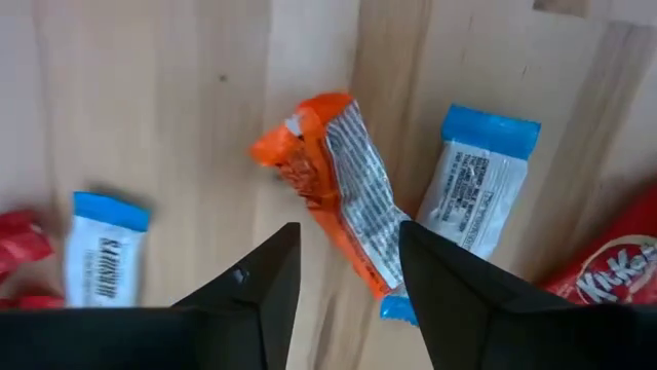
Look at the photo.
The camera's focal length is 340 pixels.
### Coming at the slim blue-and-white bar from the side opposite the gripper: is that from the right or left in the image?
Right.

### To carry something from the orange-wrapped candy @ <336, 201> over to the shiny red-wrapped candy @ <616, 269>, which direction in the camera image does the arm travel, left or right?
Right.

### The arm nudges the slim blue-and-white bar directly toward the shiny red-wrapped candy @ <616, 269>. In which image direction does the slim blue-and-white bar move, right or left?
Right.

